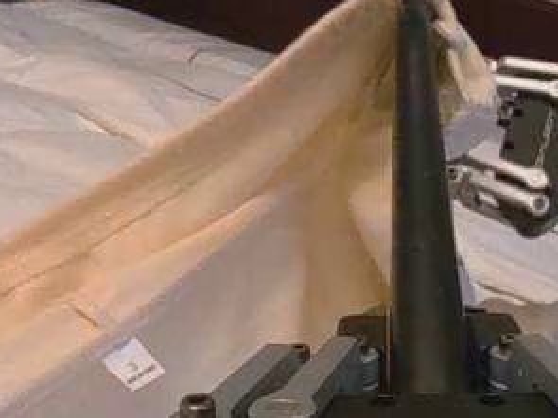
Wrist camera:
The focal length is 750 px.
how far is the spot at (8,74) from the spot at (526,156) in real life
About 85.5 cm
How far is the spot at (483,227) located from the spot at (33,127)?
About 50.4 cm
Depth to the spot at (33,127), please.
About 85.1 cm
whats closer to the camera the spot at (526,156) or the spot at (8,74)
The spot at (526,156)
